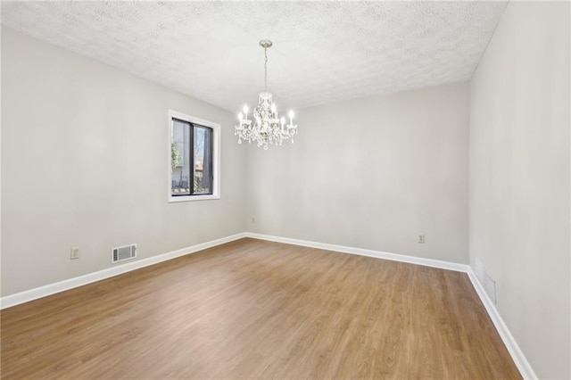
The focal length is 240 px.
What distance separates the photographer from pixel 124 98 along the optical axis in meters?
3.43

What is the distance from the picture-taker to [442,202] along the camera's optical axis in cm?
377

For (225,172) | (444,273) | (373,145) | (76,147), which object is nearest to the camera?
(76,147)

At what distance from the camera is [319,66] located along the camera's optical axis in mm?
3211

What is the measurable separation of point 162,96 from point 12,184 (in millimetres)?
2184

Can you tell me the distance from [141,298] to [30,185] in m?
1.68

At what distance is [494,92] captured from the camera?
2410 mm

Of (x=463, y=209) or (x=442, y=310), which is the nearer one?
(x=442, y=310)

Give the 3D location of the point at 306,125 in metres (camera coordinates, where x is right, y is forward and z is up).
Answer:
(0.43, 4.97, 1.32)

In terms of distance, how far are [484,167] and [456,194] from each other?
1.08 meters

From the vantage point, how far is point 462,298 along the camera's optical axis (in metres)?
2.75

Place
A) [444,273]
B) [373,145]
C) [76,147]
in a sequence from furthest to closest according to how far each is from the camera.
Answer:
[373,145] → [444,273] → [76,147]

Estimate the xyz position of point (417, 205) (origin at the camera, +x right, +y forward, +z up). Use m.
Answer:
(2.15, 3.95, -0.25)

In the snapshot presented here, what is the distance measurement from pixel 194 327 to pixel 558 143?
9.29 feet

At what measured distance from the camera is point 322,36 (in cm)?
254

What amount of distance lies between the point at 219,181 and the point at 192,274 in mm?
2127

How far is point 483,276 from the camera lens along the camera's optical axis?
2727 millimetres

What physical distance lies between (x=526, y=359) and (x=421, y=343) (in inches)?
24.5

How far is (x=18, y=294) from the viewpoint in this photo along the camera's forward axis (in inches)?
99.3

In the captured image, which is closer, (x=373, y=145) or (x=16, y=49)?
(x=16, y=49)

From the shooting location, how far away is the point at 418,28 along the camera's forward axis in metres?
2.42

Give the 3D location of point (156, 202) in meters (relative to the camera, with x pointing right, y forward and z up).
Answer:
(-2.06, 3.89, -0.21)

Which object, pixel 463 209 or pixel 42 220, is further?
pixel 463 209
